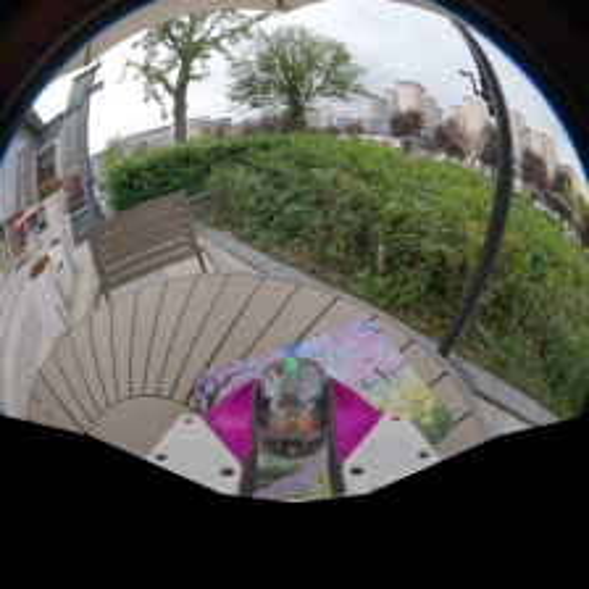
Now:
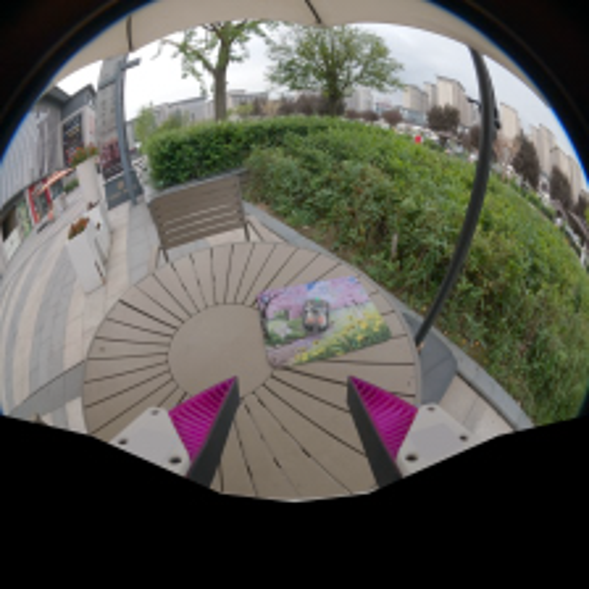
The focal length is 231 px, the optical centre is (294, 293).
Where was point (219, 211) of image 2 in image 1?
[165, 238]
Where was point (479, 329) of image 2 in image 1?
[492, 338]
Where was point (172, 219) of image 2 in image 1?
[111, 253]
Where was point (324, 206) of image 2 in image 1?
[295, 223]
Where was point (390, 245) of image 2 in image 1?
[376, 258]
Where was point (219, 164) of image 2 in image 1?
[180, 190]
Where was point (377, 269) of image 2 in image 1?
[364, 288]
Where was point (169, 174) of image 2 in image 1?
[129, 204]
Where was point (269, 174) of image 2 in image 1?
[232, 195]
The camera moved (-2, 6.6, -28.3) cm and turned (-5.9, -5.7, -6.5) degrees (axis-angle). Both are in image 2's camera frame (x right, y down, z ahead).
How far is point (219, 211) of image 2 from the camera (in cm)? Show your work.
In image 1: (165, 238)
Lens distortion: too large to triangulate
Estimated depth ≈ 113.5 cm
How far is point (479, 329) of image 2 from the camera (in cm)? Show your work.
In image 1: (492, 338)
Lens distortion: too large to triangulate
Estimated depth ≈ 105.5 cm
